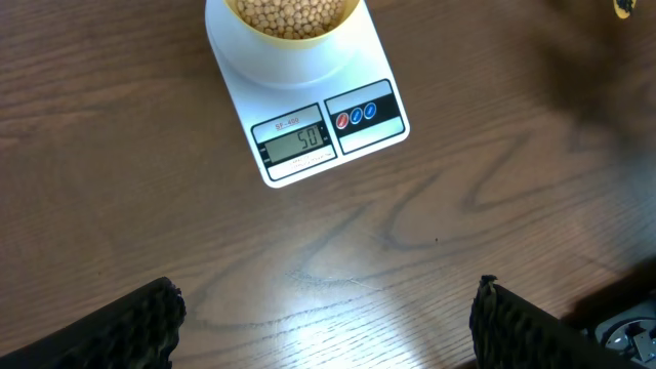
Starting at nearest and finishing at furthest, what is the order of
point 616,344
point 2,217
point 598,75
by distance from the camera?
point 2,217 < point 616,344 < point 598,75

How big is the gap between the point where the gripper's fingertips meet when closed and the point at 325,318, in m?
0.25

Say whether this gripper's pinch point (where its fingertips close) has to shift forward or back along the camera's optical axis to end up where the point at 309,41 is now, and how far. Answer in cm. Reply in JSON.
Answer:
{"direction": "forward", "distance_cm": 16.2}

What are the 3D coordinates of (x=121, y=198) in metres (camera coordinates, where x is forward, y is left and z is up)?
(0.312, 0.197, -0.013)

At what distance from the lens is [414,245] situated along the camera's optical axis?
34.1 cm

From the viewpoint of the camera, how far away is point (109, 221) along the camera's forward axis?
31.0cm

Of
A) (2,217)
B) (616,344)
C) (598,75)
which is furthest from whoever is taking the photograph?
(598,75)

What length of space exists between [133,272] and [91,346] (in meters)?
0.28

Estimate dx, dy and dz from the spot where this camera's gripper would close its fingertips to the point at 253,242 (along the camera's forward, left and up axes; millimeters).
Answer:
(229, 74, -22)

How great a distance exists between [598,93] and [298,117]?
337mm

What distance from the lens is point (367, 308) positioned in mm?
334

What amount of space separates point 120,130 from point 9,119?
3.82 inches

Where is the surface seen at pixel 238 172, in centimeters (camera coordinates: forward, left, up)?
(32.4, 9.0, 1.2)

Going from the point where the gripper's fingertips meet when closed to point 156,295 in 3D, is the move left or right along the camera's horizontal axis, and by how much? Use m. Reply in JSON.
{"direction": "left", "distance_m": 0.047}

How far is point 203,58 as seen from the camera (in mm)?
324

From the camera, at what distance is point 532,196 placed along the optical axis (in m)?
0.36

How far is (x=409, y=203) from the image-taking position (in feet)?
1.12

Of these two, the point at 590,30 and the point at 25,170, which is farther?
the point at 590,30

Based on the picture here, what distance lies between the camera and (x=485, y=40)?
1.171ft

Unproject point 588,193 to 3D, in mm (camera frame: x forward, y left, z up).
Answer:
(364, -286, -9)

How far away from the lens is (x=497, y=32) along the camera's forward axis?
0.36 m

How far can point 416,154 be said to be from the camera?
34.4 centimetres

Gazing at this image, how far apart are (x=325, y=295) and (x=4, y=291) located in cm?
29.2

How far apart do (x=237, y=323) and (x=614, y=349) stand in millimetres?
386

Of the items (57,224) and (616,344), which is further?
(616,344)

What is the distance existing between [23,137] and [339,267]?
32.0cm
